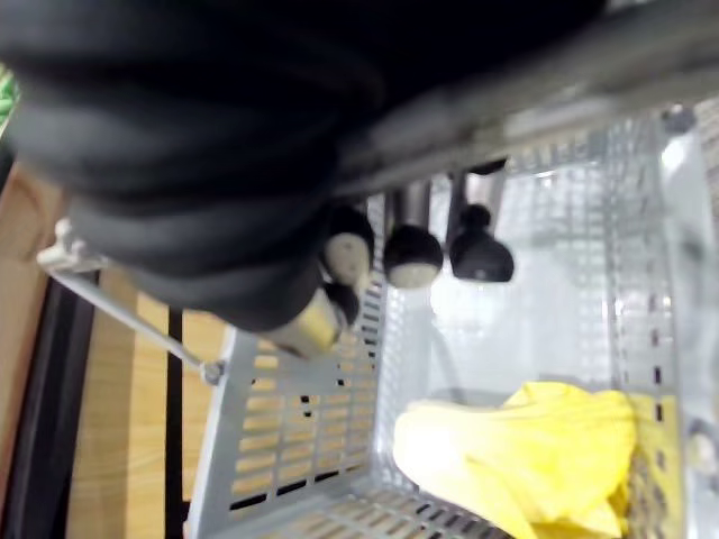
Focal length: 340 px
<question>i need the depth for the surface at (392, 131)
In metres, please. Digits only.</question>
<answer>0.059</answer>
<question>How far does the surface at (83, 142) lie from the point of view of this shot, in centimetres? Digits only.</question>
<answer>4.4</answer>
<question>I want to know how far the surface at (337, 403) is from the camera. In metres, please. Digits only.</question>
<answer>0.312</answer>
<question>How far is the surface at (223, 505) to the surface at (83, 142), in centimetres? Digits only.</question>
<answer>24.7</answer>
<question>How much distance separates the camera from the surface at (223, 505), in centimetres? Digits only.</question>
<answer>22.1</answer>
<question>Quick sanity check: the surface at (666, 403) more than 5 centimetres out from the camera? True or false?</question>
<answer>true</answer>
